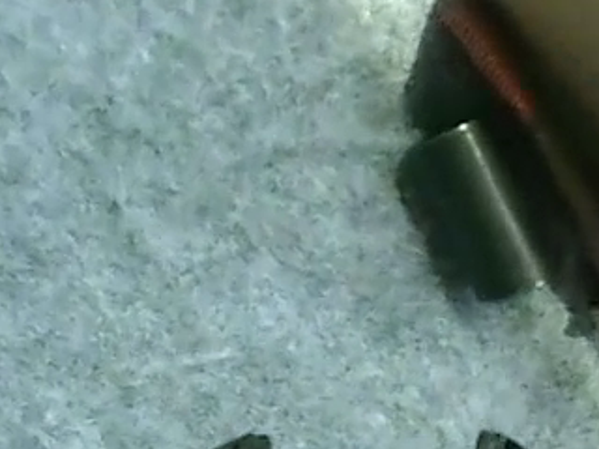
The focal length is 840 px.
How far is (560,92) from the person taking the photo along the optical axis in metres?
0.16

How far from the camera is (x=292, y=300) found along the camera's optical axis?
0.571 feet

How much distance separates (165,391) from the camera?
6.87 inches

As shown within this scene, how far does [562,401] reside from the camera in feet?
0.58

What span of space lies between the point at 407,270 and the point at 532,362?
0.111 ft

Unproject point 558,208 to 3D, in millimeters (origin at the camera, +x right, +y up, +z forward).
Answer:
(52, 3, 168)

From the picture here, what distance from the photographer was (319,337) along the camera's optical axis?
0.573ft

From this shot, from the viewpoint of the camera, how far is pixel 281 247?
0.17 meters

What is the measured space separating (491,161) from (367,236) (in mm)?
30

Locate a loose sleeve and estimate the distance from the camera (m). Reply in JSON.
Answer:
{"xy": [472, 210], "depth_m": 0.159}

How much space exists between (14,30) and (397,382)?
10.3 centimetres

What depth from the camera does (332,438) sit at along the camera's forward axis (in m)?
0.18

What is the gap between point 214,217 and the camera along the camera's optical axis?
172 millimetres

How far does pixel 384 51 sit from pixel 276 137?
0.090ft

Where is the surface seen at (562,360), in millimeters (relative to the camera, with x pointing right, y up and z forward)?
(56, -29, 177)
